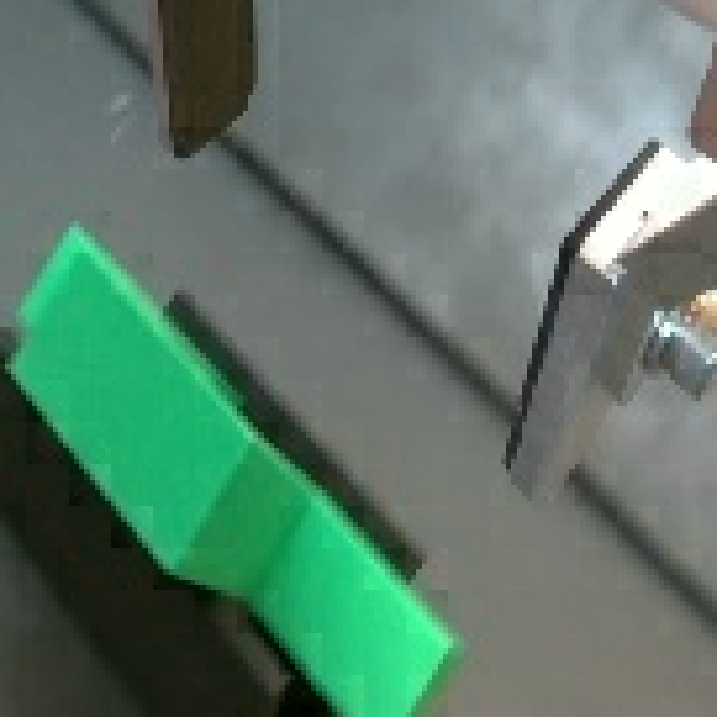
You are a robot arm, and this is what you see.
Comparing the spot at <598, 292> with the spot at <492, 102>, the nearer to the camera is the spot at <598, 292>.
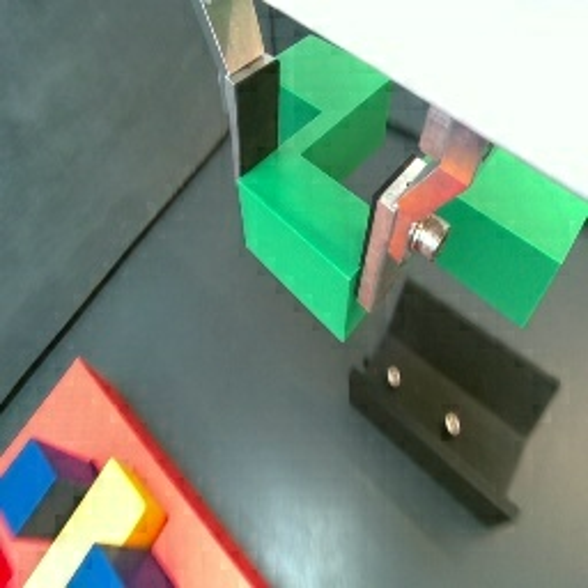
Comparing the spot at <81, 145> with the spot at <426, 398>, the nearer to the camera is the spot at <426, 398>.
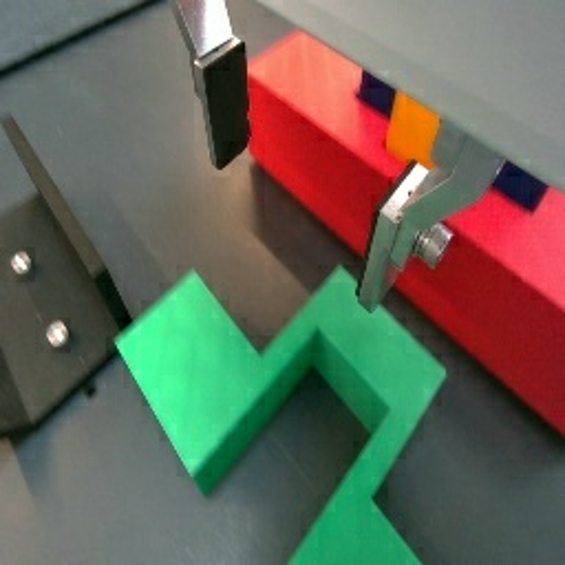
Comparing the spot at <32, 480> with the spot at <115, 239>, the nearer to the camera is the spot at <32, 480>.
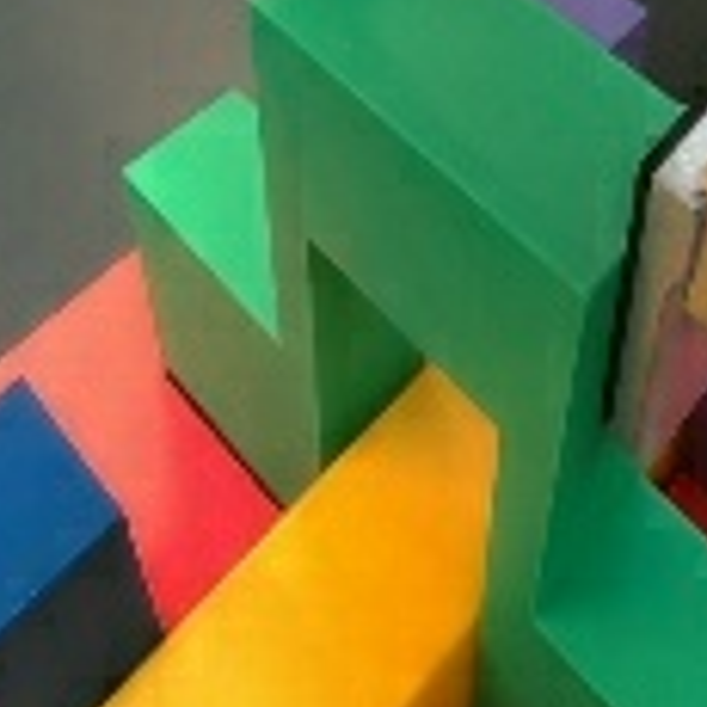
Comparing the spot at <667, 162> with the spot at <654, 414>, the nearer to the camera is the spot at <667, 162>.
